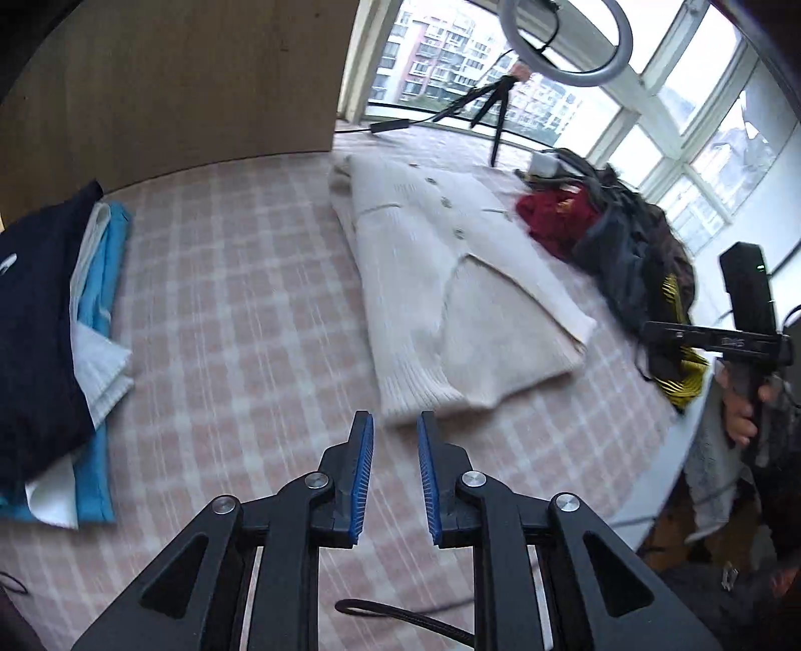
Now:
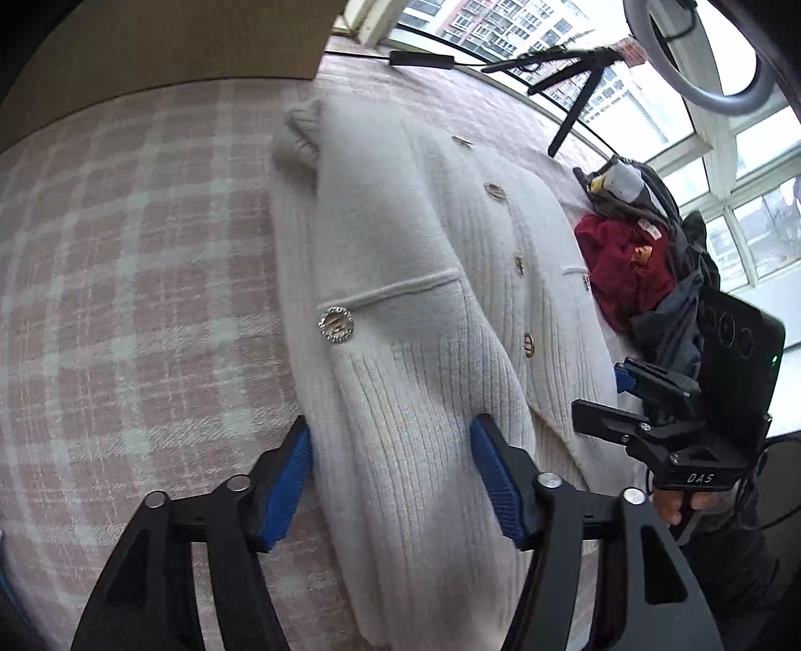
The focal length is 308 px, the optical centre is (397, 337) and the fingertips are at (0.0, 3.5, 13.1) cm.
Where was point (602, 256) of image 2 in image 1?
[535, 215]
